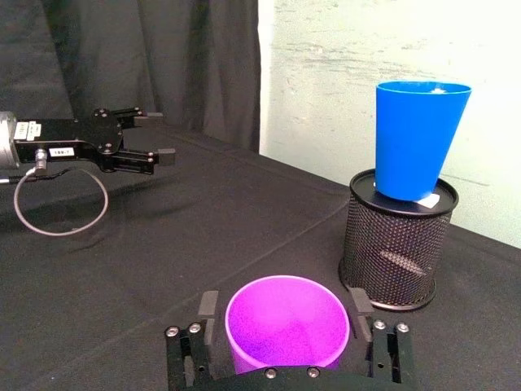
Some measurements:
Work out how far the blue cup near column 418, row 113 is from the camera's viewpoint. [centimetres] 20.8 cm.
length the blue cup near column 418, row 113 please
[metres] 0.093 m.
